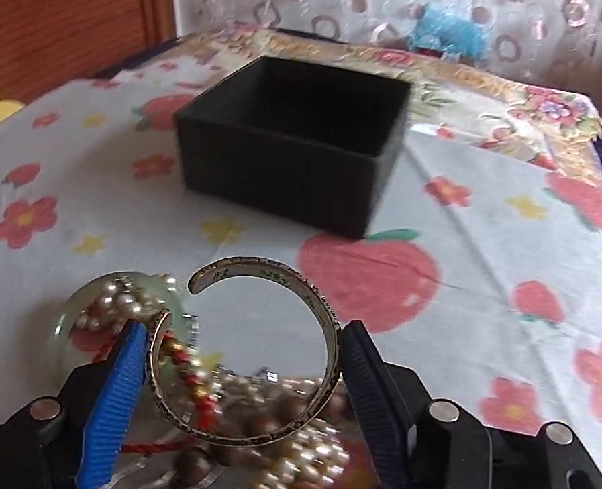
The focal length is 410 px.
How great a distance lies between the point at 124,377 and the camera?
92 mm

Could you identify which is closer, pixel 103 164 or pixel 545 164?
pixel 103 164

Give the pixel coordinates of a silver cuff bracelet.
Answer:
[307,298]

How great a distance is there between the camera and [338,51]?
4.258 feet

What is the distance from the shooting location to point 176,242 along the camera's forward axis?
237 mm

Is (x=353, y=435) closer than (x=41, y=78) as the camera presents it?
Yes

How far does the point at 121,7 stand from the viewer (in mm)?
1049

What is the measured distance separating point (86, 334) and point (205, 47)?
122.4 cm

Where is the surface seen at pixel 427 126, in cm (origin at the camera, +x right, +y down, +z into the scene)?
(30.5, -27.4, 92.4)

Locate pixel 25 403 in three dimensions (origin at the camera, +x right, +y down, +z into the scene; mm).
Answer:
(-125, 77, 151)

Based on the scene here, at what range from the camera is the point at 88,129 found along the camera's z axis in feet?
1.110

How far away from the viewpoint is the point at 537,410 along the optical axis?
0.166m

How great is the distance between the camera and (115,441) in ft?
0.257

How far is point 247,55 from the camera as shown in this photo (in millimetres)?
1225

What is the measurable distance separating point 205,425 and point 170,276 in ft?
0.307

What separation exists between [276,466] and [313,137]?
0.264 m

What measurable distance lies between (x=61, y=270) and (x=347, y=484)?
191mm

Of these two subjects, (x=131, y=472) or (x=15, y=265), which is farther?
(x=15, y=265)
